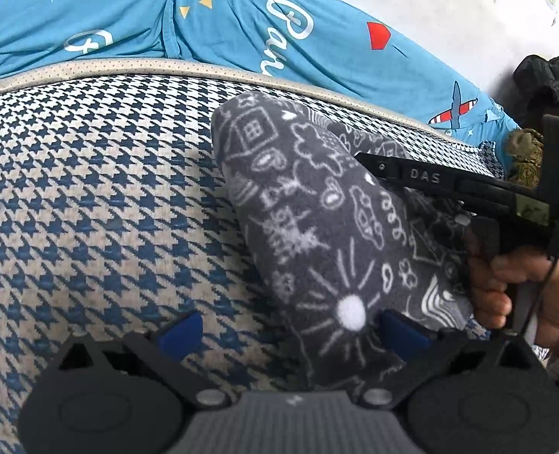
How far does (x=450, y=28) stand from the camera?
0.49 m

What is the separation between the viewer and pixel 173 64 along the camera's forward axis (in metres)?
0.32

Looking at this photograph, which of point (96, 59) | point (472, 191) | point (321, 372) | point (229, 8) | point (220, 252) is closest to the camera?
point (321, 372)

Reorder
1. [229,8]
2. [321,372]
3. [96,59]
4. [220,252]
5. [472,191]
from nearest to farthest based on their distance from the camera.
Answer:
[321,372] < [472,191] < [220,252] < [96,59] < [229,8]

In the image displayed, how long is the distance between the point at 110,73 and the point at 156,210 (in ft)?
0.82

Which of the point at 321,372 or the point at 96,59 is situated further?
the point at 96,59

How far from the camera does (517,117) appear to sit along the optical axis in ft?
2.45

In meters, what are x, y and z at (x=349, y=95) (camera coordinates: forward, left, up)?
(0.463, -0.124, 0.240)

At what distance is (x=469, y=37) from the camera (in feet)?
1.70

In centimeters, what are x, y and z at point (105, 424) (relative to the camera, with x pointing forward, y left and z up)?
(4.0, 3.8, -4.1)

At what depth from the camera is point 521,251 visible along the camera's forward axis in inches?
5.62

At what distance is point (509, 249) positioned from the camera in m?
0.15

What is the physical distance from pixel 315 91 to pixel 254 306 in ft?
1.19

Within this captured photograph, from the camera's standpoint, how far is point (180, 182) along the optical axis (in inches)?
8.73

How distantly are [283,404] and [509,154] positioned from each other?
3.044 feet

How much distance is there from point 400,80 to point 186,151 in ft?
1.54

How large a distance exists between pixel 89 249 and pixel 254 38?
1.179 ft

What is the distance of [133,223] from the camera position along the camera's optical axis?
186 mm

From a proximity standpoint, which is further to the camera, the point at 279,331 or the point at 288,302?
the point at 279,331

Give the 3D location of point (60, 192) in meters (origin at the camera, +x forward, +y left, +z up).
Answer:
(0.175, 0.176, 0.030)

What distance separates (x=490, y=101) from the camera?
2.104 ft

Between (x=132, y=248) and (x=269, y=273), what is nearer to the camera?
(x=269, y=273)

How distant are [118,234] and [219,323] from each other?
0.10m
